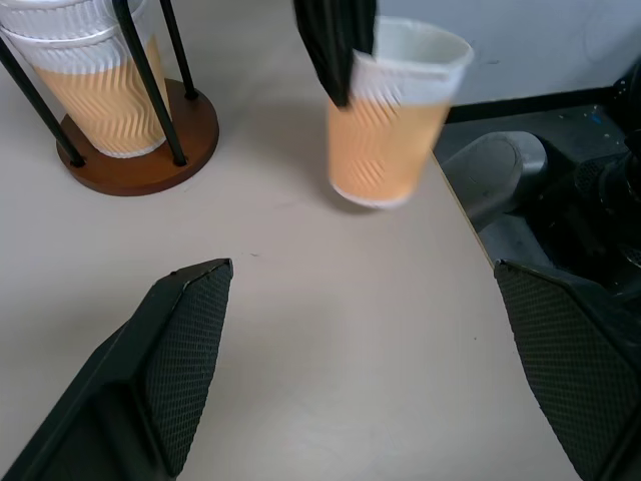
1. From the camera, how far is the spot at (20, 18)?
169 mm
2. Give the depth of the spot at (334, 391) relative to the camera.
200 mm
3. Distance of the spot at (149, 98) from the lens?
214 mm
4. Is the spot at (208, 351) at a shallower depth than the spot at (229, 216)?
yes
5. Can you tell me whether the spot at (206, 95) or the spot at (357, 180) is closer to the camera?
the spot at (357, 180)
